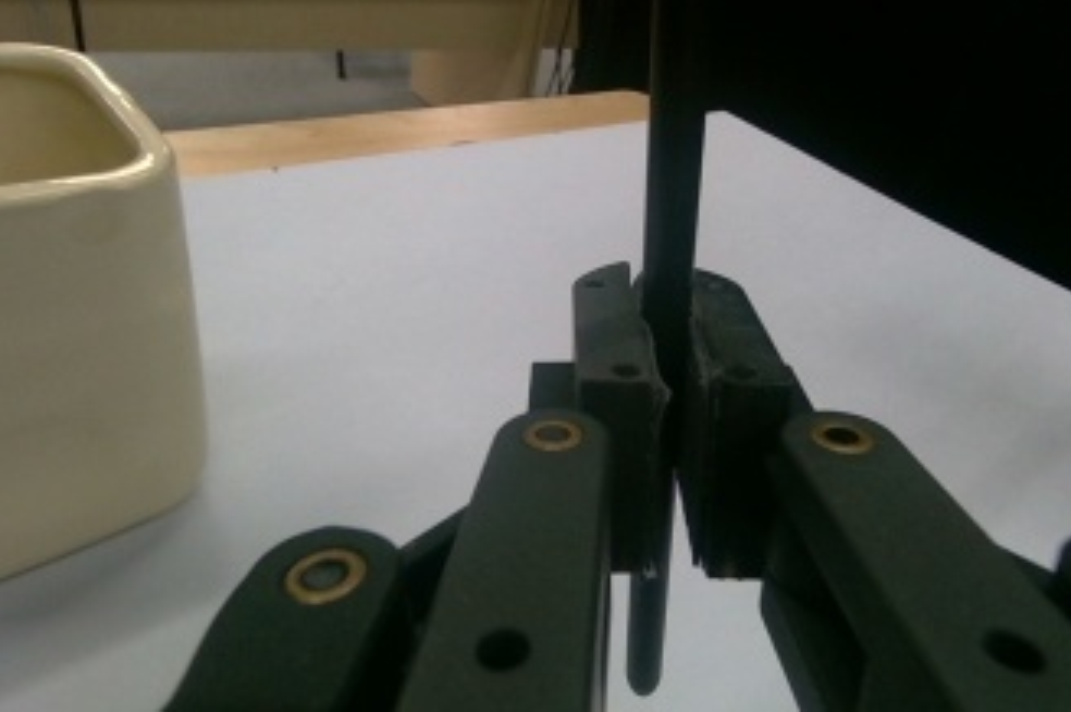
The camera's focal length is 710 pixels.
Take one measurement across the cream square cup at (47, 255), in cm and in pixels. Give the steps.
Real span ~ 13.0 cm
Opposite edges: (47, 50), (47, 560)
Span in pixels = 560 - 50 = 510 px
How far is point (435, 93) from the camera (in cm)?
224.7
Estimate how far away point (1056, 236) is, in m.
0.86
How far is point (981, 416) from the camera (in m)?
0.33
